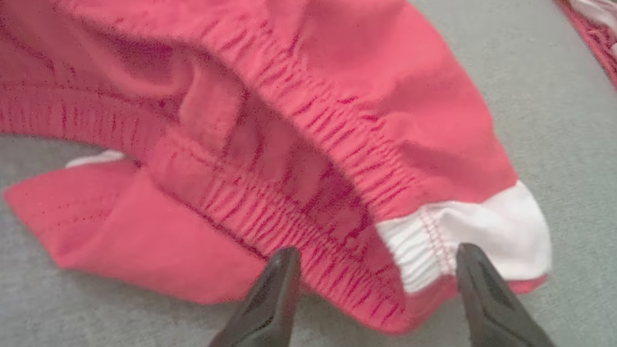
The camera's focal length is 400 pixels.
Find the distance between the surface at (x=126, y=162) and the surface at (x=229, y=259). In inches, please. Answer in JSON.
Answer: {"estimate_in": 1.9}
Find the distance between the surface at (x=397, y=235) and the surface at (x=356, y=25). In inches, please. Answer in JSON.
Answer: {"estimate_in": 2.7}
Find the distance between the surface at (x=64, y=140) and the surface at (x=261, y=16). In inches, please. Answer in JSON.
Answer: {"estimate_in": 3.1}
camera to the surface at (x=261, y=16) distance pls
In inches, please. Answer in JSON.
Answer: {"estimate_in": 4.6}
How far off is the surface at (x=64, y=140) from whoever took this picture? In inches, please. Answer in JSON.
Answer: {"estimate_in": 5.7}
